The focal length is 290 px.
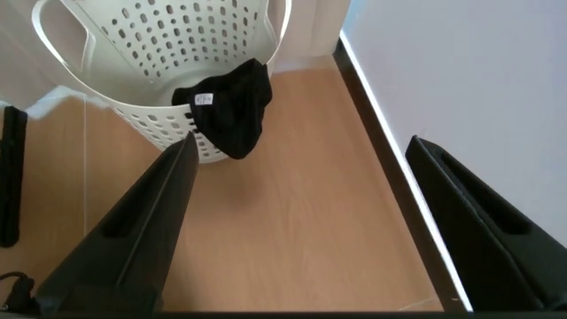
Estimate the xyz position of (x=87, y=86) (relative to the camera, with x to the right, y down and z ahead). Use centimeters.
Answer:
(-34.0, -12.7, 50.0)

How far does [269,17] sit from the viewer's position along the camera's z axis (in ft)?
2.185

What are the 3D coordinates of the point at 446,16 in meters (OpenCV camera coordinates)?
(0.305, -0.266, 0.535)

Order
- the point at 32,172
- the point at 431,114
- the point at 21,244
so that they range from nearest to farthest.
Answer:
the point at 431,114, the point at 21,244, the point at 32,172

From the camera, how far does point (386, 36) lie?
0.728 m

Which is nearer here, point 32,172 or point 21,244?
point 21,244

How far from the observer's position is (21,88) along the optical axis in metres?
0.809

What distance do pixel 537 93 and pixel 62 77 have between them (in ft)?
3.572

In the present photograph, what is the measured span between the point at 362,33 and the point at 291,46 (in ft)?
0.731

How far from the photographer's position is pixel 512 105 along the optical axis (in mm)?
455

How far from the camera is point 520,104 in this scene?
0.442 metres

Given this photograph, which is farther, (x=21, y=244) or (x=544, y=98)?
(x=21, y=244)

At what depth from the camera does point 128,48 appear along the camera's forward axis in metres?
0.725

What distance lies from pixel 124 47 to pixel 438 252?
92.2 cm

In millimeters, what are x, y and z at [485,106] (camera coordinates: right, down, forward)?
(354, -92, 502)

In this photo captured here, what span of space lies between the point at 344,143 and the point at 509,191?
0.458 metres

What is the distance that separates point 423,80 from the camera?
0.636 meters

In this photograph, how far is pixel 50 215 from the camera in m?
0.747

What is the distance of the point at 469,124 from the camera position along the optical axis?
0.545 m

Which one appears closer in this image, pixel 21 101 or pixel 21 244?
pixel 21 244

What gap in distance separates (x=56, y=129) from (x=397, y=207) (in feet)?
3.352

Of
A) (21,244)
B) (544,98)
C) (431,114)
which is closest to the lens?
(544,98)

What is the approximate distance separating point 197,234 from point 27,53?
2.176ft
